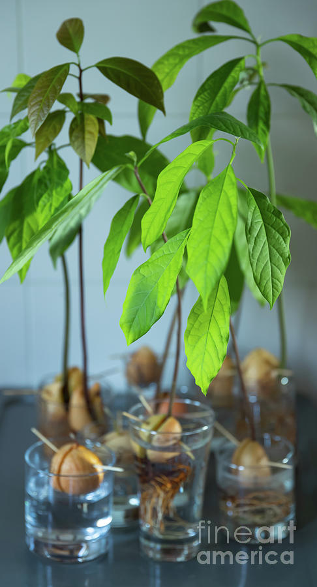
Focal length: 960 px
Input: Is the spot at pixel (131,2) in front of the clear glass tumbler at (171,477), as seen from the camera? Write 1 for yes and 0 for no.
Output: 0
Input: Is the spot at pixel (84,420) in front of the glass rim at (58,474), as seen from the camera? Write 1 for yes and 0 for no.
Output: 0
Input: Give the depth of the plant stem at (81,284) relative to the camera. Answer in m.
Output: 0.882 meters
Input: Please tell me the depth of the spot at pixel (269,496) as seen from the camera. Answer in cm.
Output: 84.6 centimeters
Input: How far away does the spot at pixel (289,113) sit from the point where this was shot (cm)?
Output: 106.7 centimeters
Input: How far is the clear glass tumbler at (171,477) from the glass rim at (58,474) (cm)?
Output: 9.4 centimeters
